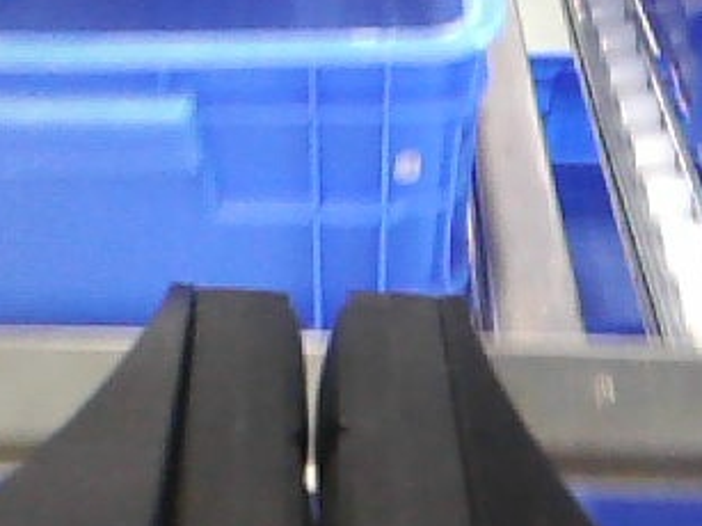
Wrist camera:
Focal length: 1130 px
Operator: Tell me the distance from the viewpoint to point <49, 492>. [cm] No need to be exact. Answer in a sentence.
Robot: The estimated depth of point <49, 492> from the camera is 9 centimetres.
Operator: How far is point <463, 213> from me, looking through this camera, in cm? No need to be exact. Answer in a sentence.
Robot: Relative to the camera, point <463, 213> sits at a depth of 45 centimetres.
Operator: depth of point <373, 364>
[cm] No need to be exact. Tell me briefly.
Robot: Judging by eye, point <373, 364> is 11 centimetres from the camera.
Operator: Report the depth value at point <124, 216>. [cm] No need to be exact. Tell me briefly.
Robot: From the lens, point <124, 216> is about 43 centimetres away.
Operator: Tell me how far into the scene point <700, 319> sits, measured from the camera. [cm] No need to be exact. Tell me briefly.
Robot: The camera is separated from point <700, 319> by 52 centimetres.
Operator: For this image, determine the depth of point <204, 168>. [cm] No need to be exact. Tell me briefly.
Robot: The range from the camera to point <204, 168> is 41 centimetres.
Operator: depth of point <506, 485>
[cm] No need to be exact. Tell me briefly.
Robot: Point <506, 485> lies at roughly 9 centimetres from the camera.
